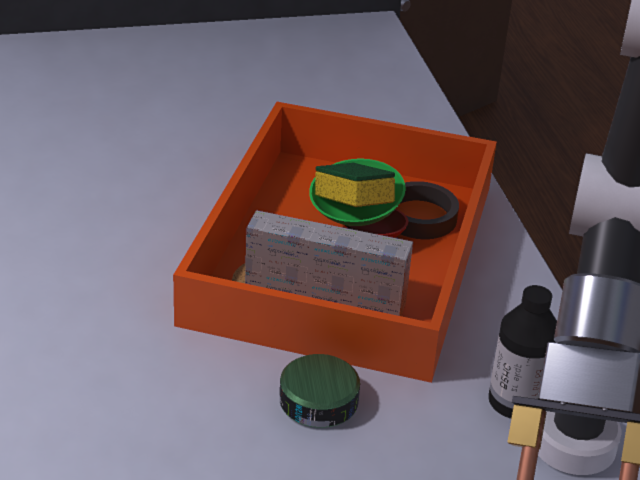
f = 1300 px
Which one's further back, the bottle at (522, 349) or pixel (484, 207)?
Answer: pixel (484, 207)
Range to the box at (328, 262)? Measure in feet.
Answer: 4.8
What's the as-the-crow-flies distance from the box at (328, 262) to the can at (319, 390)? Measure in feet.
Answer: 0.6
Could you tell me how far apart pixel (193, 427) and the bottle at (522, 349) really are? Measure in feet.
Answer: 1.1
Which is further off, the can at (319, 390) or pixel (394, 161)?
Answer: pixel (394, 161)
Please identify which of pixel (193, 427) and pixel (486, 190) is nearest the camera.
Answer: pixel (193, 427)
